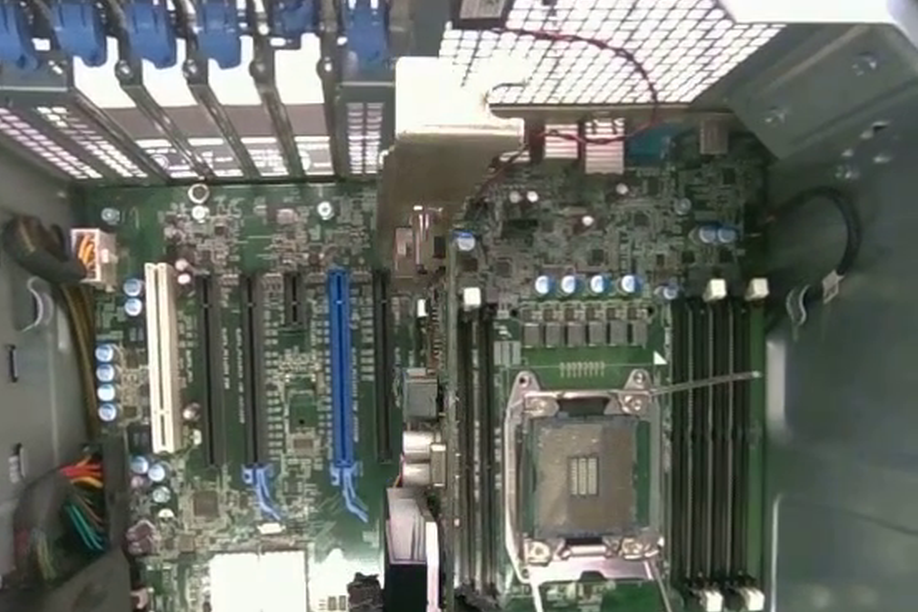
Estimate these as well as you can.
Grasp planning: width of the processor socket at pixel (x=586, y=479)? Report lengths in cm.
7.6
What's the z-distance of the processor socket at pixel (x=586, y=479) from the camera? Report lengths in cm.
31.8
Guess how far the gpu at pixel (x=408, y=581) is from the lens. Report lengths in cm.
13.1
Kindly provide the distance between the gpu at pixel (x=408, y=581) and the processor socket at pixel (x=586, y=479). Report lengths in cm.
20.9
